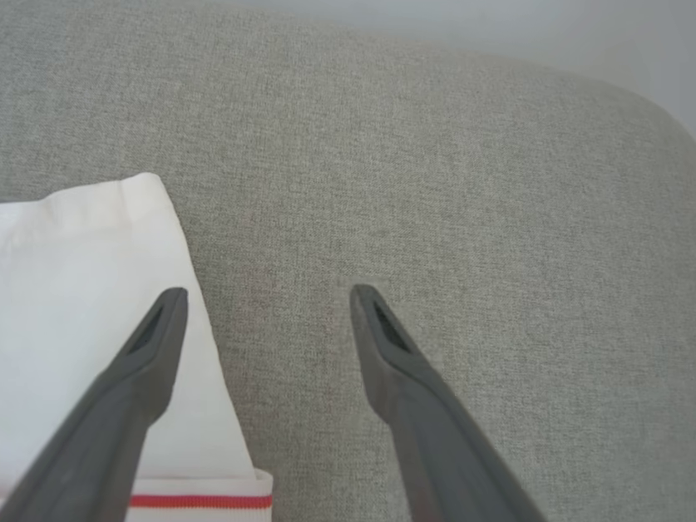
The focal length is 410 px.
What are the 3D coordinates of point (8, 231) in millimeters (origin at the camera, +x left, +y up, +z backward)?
(125, 12, -134)

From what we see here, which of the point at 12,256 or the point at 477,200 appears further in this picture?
the point at 477,200

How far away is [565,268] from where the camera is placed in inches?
8.76

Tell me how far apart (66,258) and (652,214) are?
1.008ft

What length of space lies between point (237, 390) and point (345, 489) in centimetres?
5.4

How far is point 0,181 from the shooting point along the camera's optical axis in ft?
0.478

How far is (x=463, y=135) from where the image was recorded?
0.235 metres

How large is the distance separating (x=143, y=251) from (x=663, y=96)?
22.09 inches

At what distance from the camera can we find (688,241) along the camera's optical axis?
0.269m

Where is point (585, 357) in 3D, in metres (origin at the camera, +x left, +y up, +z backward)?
(-0.110, -0.045, -0.207)

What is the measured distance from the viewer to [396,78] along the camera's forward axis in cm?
23.7

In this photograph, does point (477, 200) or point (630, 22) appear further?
point (630, 22)

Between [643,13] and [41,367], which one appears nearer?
[41,367]

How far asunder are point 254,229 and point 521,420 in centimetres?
14.0

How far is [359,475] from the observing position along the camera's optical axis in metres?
0.152

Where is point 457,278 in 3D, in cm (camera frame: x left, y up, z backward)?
(-5.0, -0.8, -19.8)

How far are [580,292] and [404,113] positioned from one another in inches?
4.98

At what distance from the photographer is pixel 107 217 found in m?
0.150

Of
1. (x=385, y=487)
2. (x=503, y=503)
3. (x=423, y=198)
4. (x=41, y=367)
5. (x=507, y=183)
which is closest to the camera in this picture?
(x=503, y=503)

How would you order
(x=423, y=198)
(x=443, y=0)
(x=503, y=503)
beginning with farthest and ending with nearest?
1. (x=443, y=0)
2. (x=423, y=198)
3. (x=503, y=503)

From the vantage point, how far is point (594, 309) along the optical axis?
219 millimetres

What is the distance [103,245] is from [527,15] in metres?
0.416

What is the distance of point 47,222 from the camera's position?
0.466 feet
